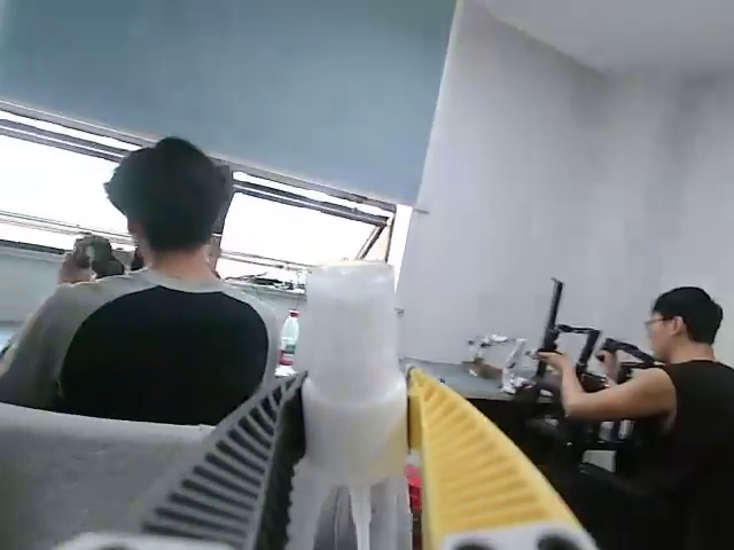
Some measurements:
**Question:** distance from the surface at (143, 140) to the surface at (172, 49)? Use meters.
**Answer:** 0.40

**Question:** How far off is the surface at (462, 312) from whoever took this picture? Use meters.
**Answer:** 2.89

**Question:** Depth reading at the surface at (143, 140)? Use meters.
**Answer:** 2.16

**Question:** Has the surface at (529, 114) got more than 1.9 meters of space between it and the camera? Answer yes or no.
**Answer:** Yes.

